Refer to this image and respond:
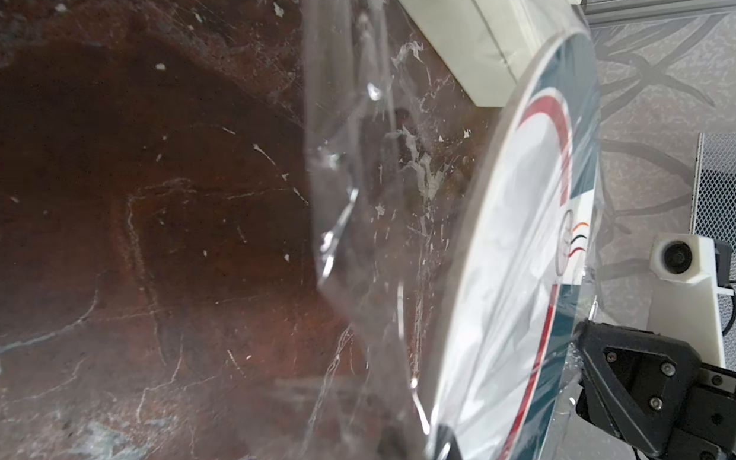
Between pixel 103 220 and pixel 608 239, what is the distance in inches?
29.91

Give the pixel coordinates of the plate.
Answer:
(506, 299)

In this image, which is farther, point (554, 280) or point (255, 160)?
point (255, 160)

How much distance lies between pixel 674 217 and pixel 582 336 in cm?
59.2

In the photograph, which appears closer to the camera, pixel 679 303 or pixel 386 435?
pixel 386 435

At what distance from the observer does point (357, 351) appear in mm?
276

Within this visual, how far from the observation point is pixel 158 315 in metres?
0.172

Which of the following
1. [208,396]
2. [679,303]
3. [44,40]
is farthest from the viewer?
[679,303]

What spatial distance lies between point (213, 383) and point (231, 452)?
3.8cm

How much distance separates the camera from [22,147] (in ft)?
0.444

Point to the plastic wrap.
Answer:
[375, 176]

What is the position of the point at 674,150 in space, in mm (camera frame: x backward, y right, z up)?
(-643, 548, 133)

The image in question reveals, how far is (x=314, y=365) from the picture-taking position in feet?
0.801

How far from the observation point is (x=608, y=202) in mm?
697

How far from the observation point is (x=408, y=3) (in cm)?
25.9

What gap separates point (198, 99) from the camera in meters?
0.174

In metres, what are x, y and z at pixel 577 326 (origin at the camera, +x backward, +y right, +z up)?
(-0.204, 0.114, -0.049)

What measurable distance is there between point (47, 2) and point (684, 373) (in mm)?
333

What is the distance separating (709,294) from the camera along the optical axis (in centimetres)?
23.2
